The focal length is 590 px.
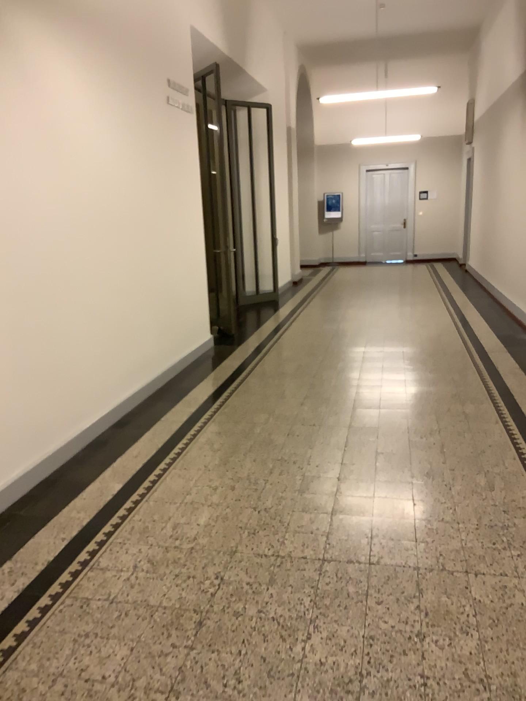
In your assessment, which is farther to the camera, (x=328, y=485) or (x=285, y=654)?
(x=328, y=485)

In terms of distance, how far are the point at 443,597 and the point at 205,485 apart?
147 cm

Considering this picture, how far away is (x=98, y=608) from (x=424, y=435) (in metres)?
2.35

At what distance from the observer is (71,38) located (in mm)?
3814

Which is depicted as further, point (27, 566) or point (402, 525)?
point (402, 525)

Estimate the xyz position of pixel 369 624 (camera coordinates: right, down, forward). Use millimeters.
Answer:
(396, 1032, 2158)

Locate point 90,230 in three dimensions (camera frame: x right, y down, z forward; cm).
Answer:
(-119, -78, 408)

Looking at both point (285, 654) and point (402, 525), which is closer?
point (285, 654)

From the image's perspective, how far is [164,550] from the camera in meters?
2.69

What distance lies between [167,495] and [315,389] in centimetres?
202

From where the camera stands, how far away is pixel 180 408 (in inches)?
180

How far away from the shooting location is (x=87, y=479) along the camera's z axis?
344 cm

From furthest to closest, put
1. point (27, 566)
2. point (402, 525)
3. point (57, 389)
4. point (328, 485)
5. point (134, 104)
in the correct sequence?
point (134, 104), point (57, 389), point (328, 485), point (402, 525), point (27, 566)

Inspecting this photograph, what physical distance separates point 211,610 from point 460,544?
3.77 ft

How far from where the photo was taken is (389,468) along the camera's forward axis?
3422 mm

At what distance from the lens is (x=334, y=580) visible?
7.92 feet

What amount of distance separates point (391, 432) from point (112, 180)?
107 inches

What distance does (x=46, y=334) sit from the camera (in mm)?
3549

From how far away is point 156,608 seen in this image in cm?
230

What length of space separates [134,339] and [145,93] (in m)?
2.08

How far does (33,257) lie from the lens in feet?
11.2

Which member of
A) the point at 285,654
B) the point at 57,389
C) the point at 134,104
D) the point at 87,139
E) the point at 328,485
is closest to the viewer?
the point at 285,654

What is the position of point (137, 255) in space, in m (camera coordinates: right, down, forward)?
(-1.02, -0.72, 4.82)
